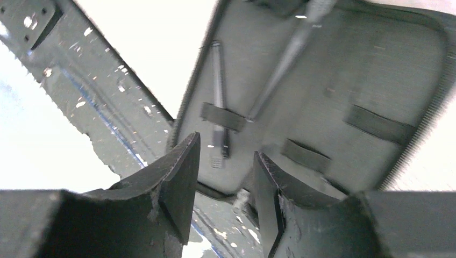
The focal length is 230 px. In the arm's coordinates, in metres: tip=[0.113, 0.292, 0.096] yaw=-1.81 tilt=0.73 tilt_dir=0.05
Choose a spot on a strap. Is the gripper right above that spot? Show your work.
Strap: at (219, 115)
Where the gripper would land: (247, 131)
Gap right in the picture: about -0.029 m
Gap up in the picture: about 0.014 m
Picture right, in the arm's axes = (cos(yaw), sin(yaw)) = (cos(-1.81), sin(-1.81)) = (-0.237, -0.972)
Picture up, in the arm's axes = (-sin(yaw), cos(yaw)) = (0.972, -0.237)
Move = gap right * picture right + gap up * picture up = -0.029 * (-0.237, -0.972) + 0.014 * (0.972, -0.237) = (0.020, 0.025) m
Goal = tip + move = (0.113, 0.292) + (0.020, 0.025) = (0.133, 0.317) m
Distance to move = sqrt(0.020^2 + 0.025^2) = 0.032 m
Lined up (within 0.02 m)? 0.032 >= 0.02, so no
